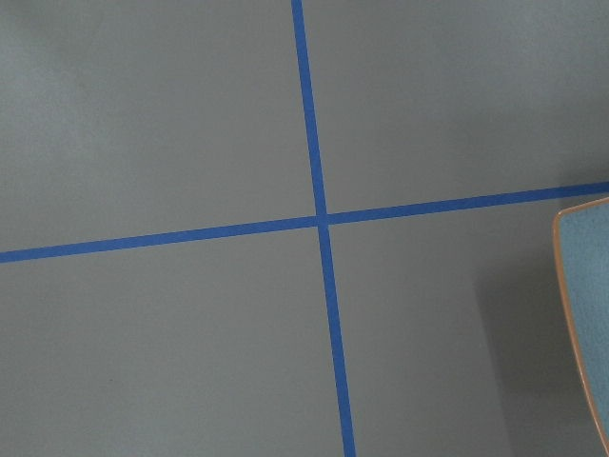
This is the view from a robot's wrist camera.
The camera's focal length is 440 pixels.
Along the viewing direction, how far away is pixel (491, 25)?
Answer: 0.424 m
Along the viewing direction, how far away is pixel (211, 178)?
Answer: 0.419 m
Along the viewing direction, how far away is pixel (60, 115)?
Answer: 0.429 m
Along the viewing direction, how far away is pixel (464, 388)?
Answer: 0.394 m
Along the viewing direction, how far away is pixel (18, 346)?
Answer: 0.410 m
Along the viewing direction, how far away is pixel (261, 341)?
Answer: 0.404 m
